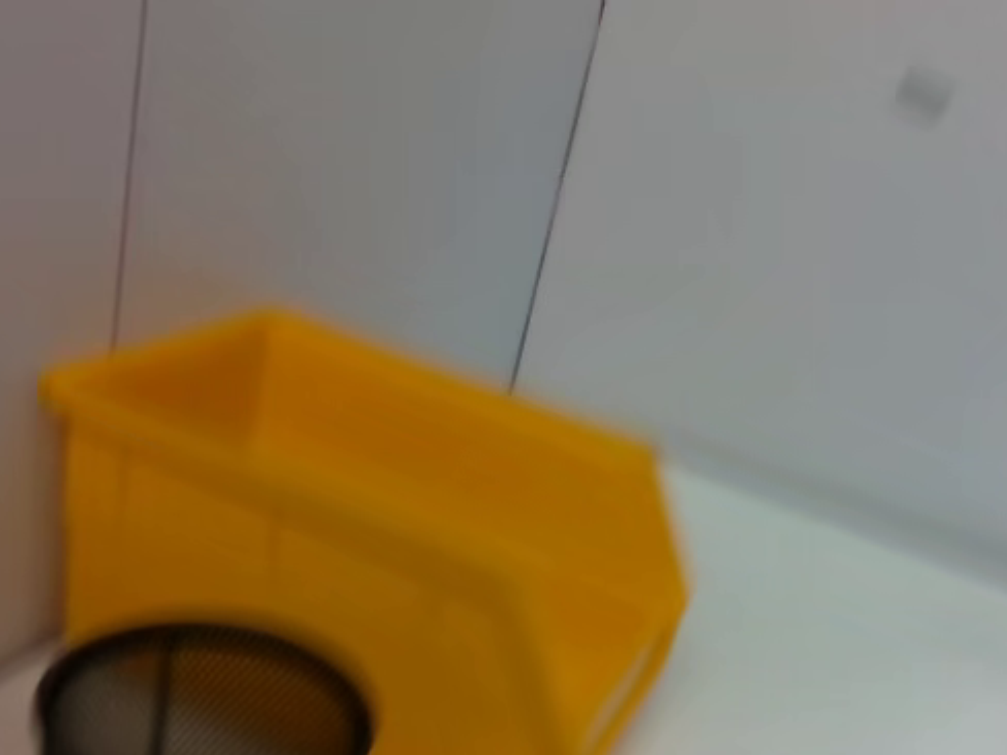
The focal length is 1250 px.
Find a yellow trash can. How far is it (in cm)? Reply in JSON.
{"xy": [273, 473], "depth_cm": 41.2}
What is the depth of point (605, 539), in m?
0.519
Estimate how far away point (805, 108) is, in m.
0.731
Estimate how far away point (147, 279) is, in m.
0.466
